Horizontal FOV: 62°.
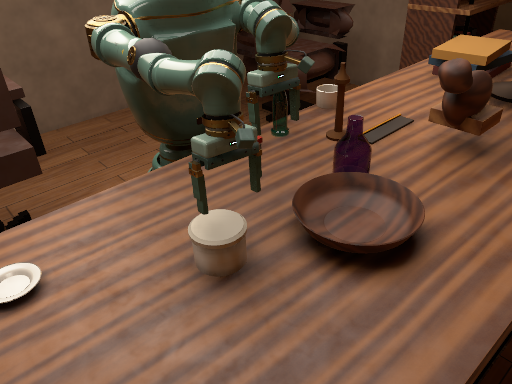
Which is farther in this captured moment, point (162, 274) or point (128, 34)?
point (128, 34)

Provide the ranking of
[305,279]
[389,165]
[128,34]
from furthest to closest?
[389,165], [128,34], [305,279]

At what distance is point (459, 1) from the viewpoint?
7.751 feet

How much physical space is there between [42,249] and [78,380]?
34.5cm

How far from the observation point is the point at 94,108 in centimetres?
351.7

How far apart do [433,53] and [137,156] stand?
1.992 m

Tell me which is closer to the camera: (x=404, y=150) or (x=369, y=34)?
(x=404, y=150)

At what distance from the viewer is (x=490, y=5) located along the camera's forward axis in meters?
2.463

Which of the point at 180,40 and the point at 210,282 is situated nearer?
the point at 210,282

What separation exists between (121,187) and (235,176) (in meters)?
0.283

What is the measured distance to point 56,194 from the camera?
2.544 meters

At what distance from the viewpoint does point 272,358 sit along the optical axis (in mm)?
628

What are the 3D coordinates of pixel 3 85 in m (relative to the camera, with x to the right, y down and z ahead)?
(-0.860, -0.363, 1.451)

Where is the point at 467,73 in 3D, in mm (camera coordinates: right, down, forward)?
(483, -271, 974)

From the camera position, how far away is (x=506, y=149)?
1.146m

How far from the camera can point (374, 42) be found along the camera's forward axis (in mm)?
3681

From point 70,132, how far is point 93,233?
270.4 centimetres

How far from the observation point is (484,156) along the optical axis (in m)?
1.118

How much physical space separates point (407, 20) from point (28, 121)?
218.8 centimetres

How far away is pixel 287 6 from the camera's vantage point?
3302mm

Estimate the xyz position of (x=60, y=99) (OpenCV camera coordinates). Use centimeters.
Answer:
(-151.8, -71.8, 330.7)

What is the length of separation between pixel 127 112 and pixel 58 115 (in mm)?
540

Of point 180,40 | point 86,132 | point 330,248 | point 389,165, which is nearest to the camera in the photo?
point 330,248
